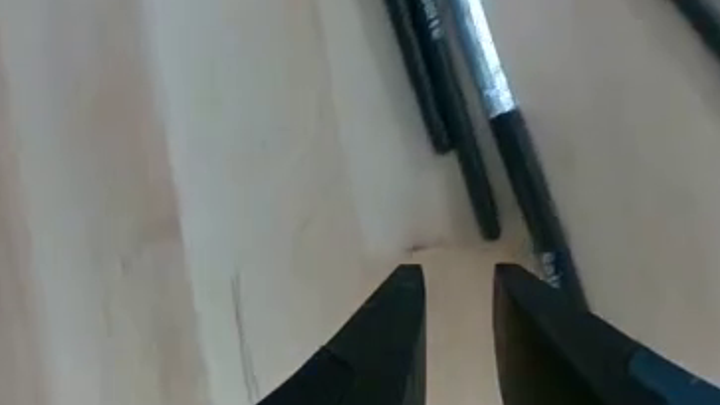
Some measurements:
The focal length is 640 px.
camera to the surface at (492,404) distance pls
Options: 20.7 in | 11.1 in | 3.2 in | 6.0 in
6.0 in
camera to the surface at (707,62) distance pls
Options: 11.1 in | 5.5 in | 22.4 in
5.5 in
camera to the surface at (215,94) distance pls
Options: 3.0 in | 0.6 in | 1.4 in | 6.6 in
6.6 in
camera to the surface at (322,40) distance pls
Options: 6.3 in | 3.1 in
6.3 in
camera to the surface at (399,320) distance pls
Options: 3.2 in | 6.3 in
3.2 in
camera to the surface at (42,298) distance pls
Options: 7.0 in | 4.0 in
7.0 in
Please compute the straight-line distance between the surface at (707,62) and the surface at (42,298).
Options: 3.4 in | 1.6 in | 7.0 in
7.0 in
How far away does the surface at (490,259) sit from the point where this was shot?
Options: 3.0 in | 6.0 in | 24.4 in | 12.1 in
6.0 in
